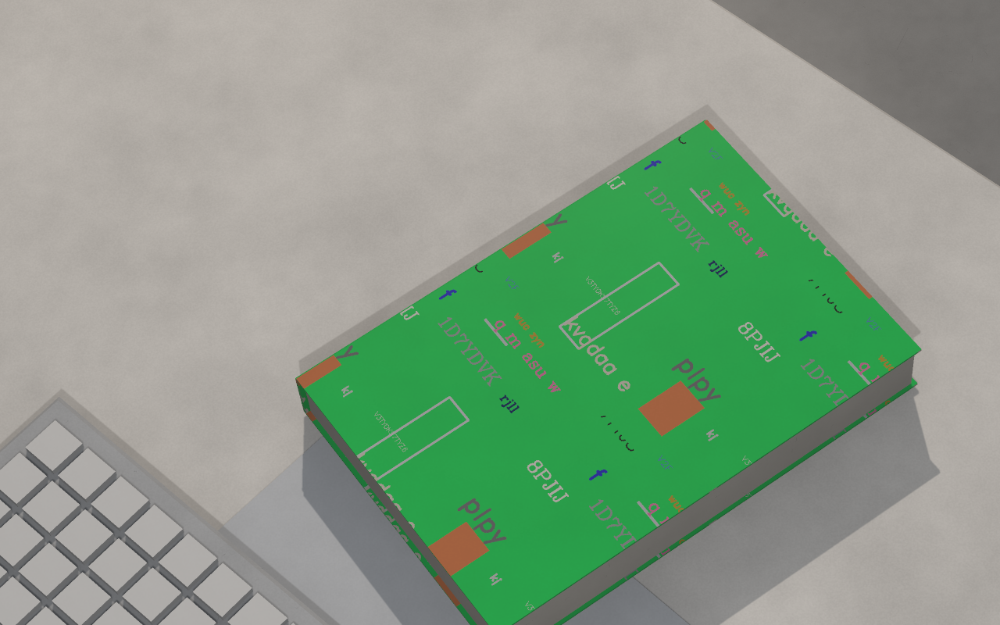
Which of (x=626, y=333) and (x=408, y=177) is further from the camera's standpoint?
(x=408, y=177)

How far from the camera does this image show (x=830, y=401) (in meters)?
1.080

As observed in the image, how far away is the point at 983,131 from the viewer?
2.093m

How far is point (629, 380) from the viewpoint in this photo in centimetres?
109.0

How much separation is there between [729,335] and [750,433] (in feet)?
0.144

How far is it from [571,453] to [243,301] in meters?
0.165

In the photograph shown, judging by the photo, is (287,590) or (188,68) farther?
(188,68)

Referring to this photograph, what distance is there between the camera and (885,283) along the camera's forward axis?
113.9cm

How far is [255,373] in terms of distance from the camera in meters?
1.137

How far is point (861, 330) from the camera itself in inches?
43.11

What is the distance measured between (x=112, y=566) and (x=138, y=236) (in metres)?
0.162

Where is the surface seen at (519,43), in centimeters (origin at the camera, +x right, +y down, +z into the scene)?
(0.9, -11.6, 121.3)

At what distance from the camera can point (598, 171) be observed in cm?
117.6

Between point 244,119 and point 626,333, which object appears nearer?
point 626,333

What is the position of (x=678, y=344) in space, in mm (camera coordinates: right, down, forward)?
(69, 13, 1097)

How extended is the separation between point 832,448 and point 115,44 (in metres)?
0.364

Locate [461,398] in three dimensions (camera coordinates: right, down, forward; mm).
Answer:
(-15, 33, 1091)

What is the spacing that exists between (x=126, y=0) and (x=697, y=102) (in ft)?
0.840

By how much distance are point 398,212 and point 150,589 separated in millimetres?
201

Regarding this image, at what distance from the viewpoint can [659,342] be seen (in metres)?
1.098

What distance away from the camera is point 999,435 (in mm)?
1100
